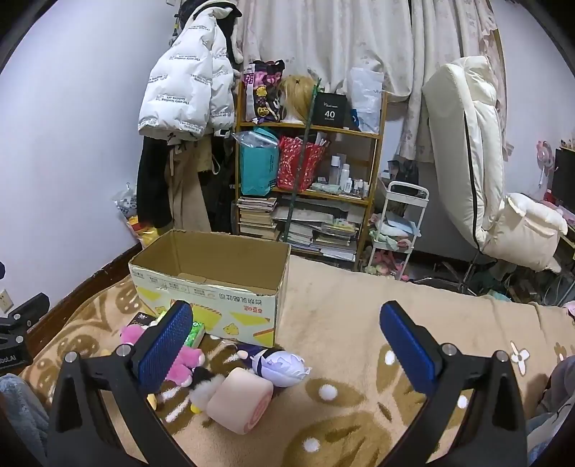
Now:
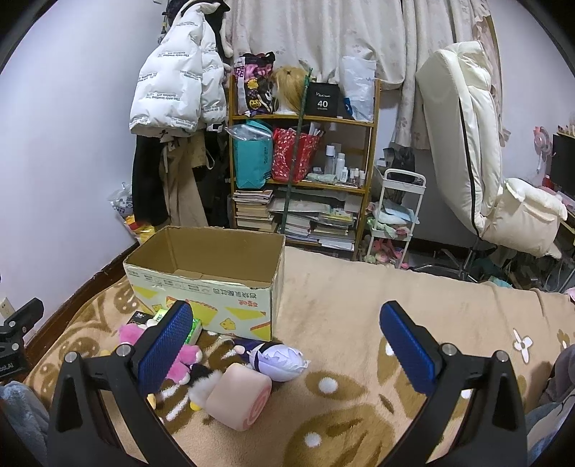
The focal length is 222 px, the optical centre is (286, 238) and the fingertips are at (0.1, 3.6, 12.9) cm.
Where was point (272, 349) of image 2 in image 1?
[275, 355]
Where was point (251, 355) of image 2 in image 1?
[254, 360]
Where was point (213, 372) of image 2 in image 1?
[215, 375]
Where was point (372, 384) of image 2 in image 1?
[371, 393]
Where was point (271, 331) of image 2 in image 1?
[274, 337]
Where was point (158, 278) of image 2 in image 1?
[163, 281]
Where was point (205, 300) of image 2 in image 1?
[210, 304]
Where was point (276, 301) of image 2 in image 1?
[280, 309]
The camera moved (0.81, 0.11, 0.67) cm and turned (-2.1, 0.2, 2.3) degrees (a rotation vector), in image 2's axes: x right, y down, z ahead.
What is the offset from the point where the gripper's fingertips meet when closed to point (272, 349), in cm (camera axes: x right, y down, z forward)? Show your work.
Same point in image 1: (275, 355)
Lens distortion: too large to triangulate
Estimated depth ≈ 24.0 cm
Right of the camera ≈ -1.7 cm
Down from the camera ≈ 13.2 cm
Offset = (right, down, depth) − fingertips = (-1.7, 13.2, 24.0) − (0.1, 3.6, 12.9) = (-1.8, 9.6, 11.1) cm
Between the fingers? no
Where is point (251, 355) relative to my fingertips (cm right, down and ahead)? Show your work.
Same point in image 1: (254, 360)
Lens distortion: too large to triangulate
Estimated depth ≈ 24.0 cm
Right of the camera ≈ -4.3 cm
Down from the camera ≈ 14.2 cm
Offset = (right, down, depth) − fingertips = (-4.3, 14.2, 24.0) − (0.1, 3.6, 12.9) = (-4.4, 10.6, 11.1) cm
Between the fingers? no
